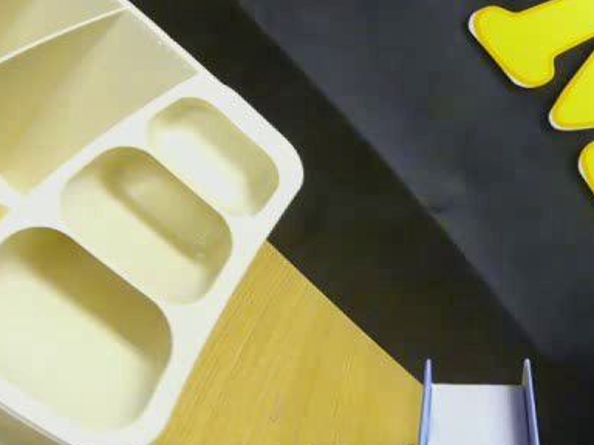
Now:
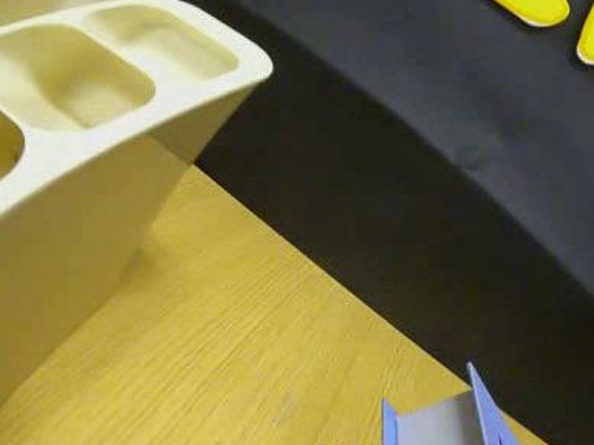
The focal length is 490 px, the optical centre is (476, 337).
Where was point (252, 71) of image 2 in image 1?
[289, 190]
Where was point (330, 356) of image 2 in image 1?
[304, 358]
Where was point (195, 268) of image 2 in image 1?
hidden
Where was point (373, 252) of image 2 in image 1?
[342, 265]
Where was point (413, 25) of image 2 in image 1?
[411, 72]
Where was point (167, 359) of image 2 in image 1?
[196, 378]
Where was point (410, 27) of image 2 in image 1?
[408, 73]
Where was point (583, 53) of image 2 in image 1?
[554, 118]
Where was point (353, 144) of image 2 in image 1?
[339, 175]
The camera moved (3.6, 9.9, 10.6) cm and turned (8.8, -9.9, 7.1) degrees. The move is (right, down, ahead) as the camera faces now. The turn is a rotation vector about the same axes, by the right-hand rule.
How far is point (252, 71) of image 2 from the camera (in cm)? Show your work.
In image 1: (289, 190)
Lens distortion: too large to triangulate
Estimated depth ≈ 19.4 cm
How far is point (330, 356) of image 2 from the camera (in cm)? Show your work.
In image 1: (304, 358)
Lens distortion: too large to triangulate
Estimated depth ≈ 38.8 cm
